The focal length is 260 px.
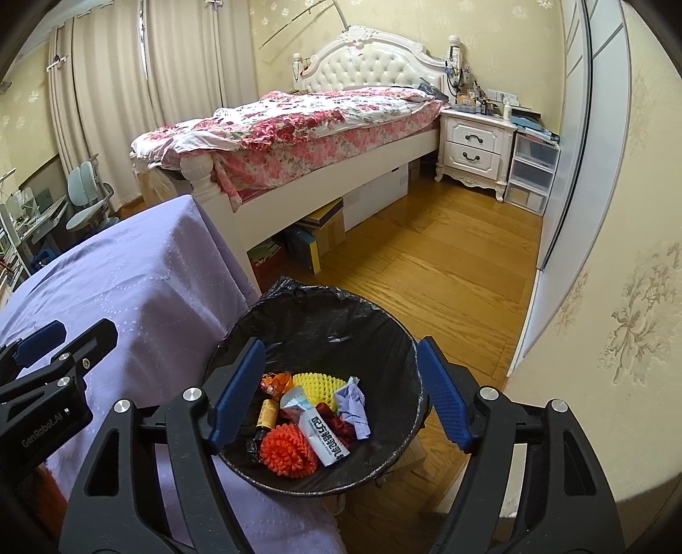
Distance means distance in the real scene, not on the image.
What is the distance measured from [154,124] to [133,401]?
9.845 feet

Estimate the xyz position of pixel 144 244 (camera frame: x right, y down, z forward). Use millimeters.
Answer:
(-265, -42, 278)

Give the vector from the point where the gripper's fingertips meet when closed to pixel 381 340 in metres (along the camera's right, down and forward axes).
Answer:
(0.048, 0.046, 0.194)

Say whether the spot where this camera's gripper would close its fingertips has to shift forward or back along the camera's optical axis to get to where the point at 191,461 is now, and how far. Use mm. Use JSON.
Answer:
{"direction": "back", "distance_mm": 85}

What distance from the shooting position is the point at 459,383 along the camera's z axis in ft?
0.259

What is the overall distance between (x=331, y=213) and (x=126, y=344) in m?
0.991

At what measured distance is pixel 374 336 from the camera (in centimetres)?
33.0

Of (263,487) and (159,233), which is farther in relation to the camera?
(159,233)

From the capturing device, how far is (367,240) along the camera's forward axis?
1.259 m

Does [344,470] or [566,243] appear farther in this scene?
[566,243]

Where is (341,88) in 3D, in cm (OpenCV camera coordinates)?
(-0.6, -183.4, 210.7)

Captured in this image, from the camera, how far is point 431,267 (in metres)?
1.090

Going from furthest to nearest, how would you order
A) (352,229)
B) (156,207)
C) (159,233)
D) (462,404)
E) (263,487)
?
(352,229) > (156,207) > (159,233) > (263,487) > (462,404)

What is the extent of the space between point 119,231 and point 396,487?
82.7 centimetres

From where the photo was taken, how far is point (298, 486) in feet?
0.625

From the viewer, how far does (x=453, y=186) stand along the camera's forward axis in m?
1.713

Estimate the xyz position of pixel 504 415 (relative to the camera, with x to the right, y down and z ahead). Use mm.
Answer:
(48, 42, 59)

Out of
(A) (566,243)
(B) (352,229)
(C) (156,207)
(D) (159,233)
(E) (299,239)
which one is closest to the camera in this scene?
(D) (159,233)

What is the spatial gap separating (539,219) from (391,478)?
1699 millimetres

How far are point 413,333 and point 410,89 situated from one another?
1474mm

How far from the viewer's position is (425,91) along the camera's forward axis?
1488 mm

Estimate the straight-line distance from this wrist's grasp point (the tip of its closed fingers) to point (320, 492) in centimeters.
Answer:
16.8

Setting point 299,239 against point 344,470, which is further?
point 299,239

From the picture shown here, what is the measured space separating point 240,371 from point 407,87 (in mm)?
2225

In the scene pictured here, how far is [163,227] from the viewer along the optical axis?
1.004ft

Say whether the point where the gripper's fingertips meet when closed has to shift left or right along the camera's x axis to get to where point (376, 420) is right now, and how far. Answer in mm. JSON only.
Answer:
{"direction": "right", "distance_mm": 38}

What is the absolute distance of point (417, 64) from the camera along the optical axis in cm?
157.0
